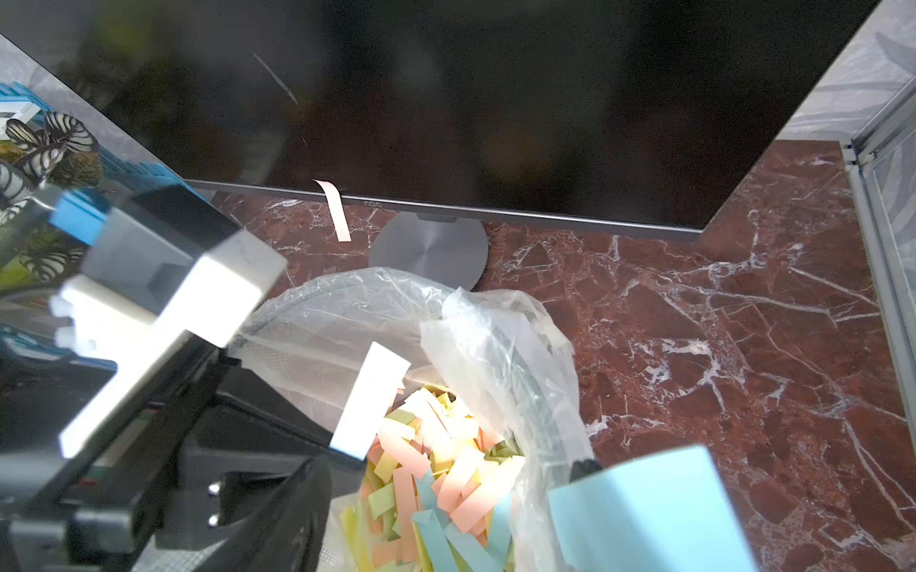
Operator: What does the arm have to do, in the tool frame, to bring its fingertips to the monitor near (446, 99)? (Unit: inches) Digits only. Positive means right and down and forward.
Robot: -0.1, -3.8, 7.4
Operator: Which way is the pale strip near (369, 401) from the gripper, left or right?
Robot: left
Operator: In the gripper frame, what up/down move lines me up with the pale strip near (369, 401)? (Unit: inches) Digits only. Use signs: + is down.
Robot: 1.2
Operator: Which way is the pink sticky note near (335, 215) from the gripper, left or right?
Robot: left
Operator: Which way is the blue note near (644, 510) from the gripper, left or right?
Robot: right
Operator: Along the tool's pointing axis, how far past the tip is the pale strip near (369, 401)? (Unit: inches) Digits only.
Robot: 2.2
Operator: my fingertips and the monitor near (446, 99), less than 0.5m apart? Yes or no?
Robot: Yes.
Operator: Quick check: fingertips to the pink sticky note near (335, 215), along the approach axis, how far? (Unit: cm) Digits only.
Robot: 30.9
